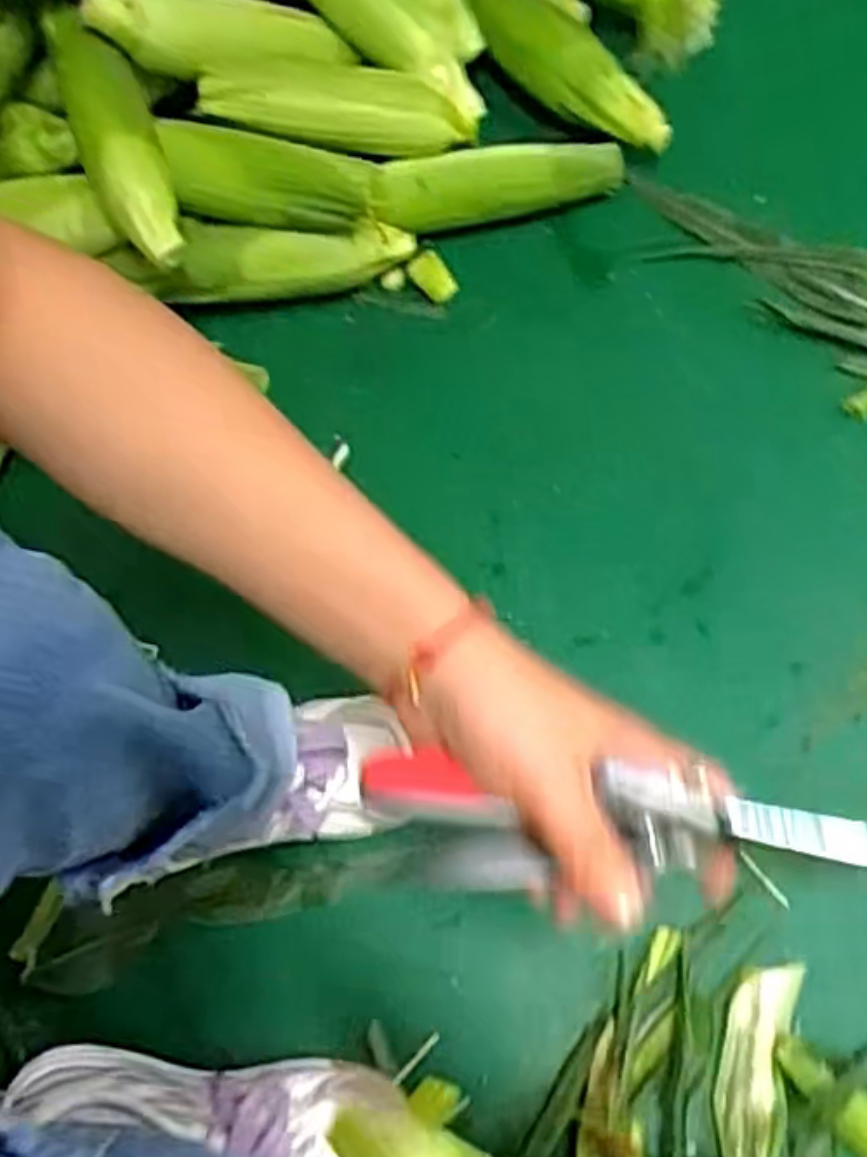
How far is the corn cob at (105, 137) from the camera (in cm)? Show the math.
Opposite edges: (75, 10), (156, 268)
True size ≈ 18.8 cm
Size in the image = sqrt((156 - 75)^2 + (268 - 10)^2) = 270 px
Focal length ≈ 1040 px
Depth = focal length * true size / size in the image = 1040 * 18.8 / 270 = 72.4 cm
